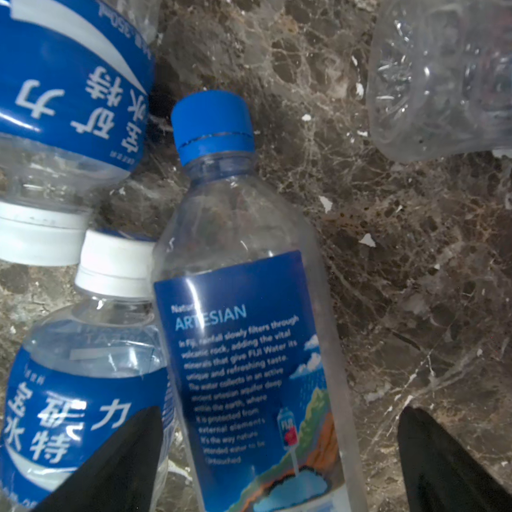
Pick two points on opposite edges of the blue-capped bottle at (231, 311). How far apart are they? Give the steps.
Physical span ≈ 5.5 cm
Edges: (163, 326), (329, 292)
Apparent span = sqrt((329 - 163)^2 + (326 - 292)^2) = 169 px
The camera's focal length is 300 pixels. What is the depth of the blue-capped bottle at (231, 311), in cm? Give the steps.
Distance from the camera = focal length * physical span / apparent span = 300 * 5.5 / 169 = 9.8 cm
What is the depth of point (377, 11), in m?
0.14
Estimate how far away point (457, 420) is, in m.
0.16
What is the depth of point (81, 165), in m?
0.11
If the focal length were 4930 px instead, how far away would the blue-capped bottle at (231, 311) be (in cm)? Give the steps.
Distance from the camera = focal length * physical span / apparent span = 4930 * 5.5 / 169 = 160.4 cm
